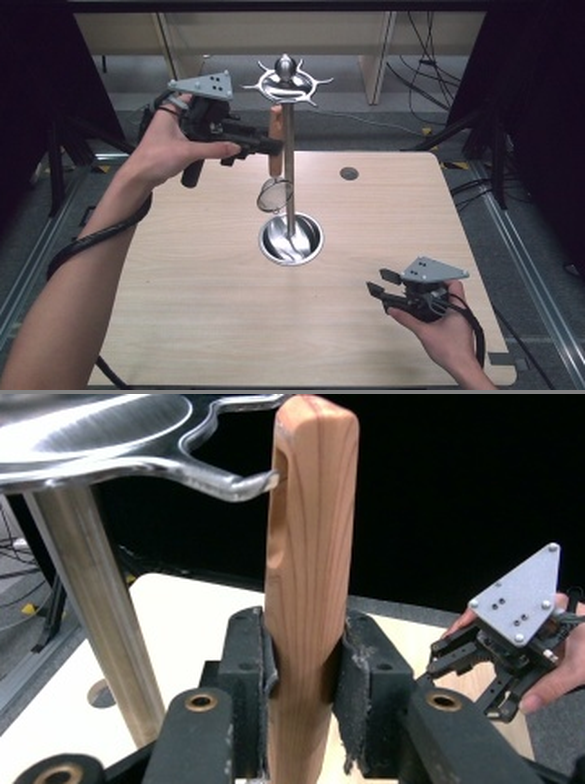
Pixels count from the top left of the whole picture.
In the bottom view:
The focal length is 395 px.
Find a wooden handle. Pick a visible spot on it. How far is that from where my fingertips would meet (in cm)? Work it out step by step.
Where the fingertips would meet: pixel (299, 637), depth ≈ 11.4 cm
Wooden handle: pixel (309, 596), depth ≈ 8.6 cm
Ahead = object depth - fingertip depth = 8.6 - 11.4 = -2.8 cm
Right of the fingertips ≈ 0.0 cm
Down from the fingertips ≈ -1.1 cm
Total distance = √(ahead² + right² + down²) = √((-2.8)² + 0.0² + (-1.1)²) = 3.0 cm
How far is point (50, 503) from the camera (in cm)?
10.4
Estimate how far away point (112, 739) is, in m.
0.467
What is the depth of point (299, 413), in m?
0.072
